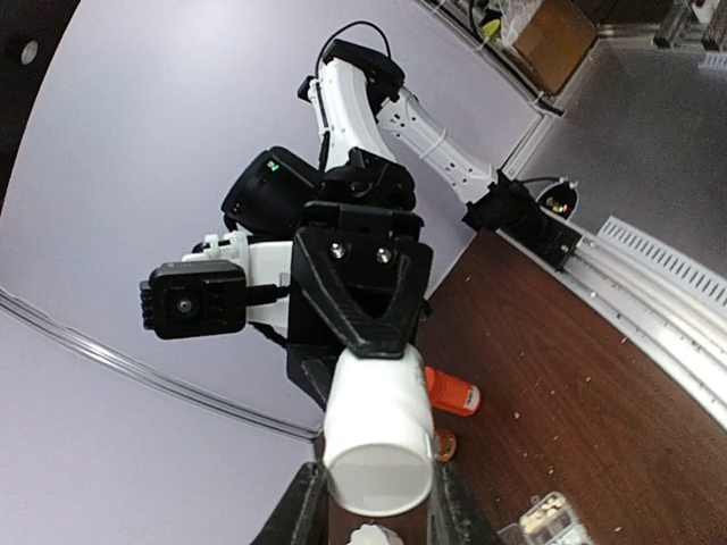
**i need the depth for the point at 257,390
Give it in meters.**
0.931

**Which is at a greater distance from the camera, the point at 110,40 or the point at 172,477?**
point at 172,477

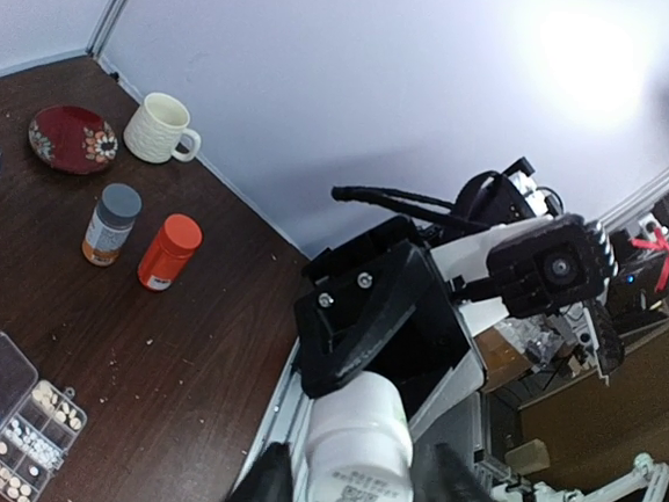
**i need the depth for the point at 442,394
Give it in meters.**
0.141

**Which is at a greater distance from the camera, the point at 547,281 or the point at 284,273?**
point at 284,273

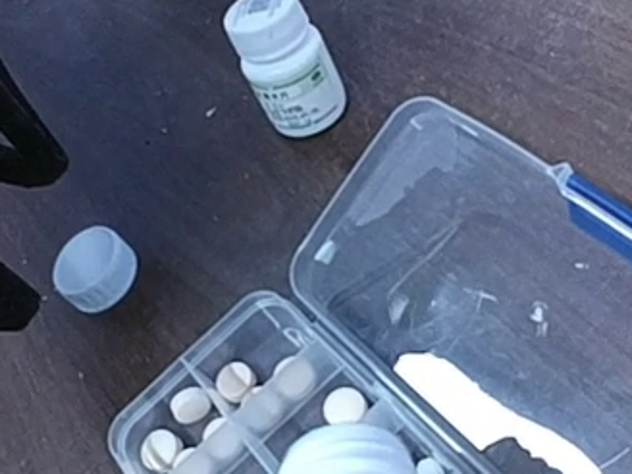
**i need the depth for the point at 607,126
Give it in meters.**
0.194

**Which is at a greater distance from the camera, the point at 557,461 or the point at 457,353?**
point at 457,353

